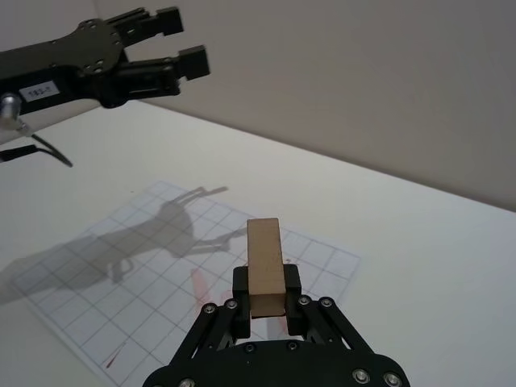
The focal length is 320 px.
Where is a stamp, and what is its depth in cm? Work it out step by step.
Pixel: (264, 260)
Opposite edges: (262, 219), (268, 315)
Size in the image = √((268 - 262)² + (315 - 219)²) = 96 px
Real size ≈ 5.1 cm
Distance from the camera = focal length · real size / size in the image = 320 · 5.1 / 96 = 17.0 cm
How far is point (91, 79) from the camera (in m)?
0.198
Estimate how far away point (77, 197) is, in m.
0.430
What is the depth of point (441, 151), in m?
0.353
